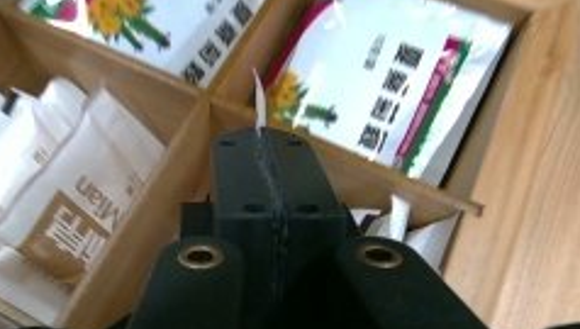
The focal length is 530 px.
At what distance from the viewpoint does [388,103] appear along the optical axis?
0.16 meters

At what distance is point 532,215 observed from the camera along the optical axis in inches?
8.49

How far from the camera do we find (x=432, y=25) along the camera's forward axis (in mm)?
167

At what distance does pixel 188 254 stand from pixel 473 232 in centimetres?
7.3

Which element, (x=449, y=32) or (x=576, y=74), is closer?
(x=449, y=32)

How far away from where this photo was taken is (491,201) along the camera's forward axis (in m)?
0.13

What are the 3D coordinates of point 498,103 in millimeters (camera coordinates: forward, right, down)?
(148, 54, -16)

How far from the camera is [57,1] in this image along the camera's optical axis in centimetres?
14.8

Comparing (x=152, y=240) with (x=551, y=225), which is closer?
(x=152, y=240)

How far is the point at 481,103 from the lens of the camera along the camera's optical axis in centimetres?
17.1

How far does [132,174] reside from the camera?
0.497 ft

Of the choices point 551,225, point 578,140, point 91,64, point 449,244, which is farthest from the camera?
point 578,140

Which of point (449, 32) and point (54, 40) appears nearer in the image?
point (54, 40)

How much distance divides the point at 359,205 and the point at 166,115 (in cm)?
5.9

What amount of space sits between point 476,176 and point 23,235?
4.39 inches

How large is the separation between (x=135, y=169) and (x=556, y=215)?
6.36 inches

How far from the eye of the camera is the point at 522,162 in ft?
0.45

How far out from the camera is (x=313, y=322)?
86 mm

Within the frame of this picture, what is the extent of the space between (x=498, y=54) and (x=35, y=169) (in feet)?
0.45

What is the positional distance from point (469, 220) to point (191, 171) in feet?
0.22

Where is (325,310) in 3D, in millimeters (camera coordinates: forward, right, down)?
(84, 5, 23)

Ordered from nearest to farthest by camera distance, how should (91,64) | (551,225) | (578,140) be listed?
(91,64)
(551,225)
(578,140)

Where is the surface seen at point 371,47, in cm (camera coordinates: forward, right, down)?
(16.4, 2.4, -3.5)
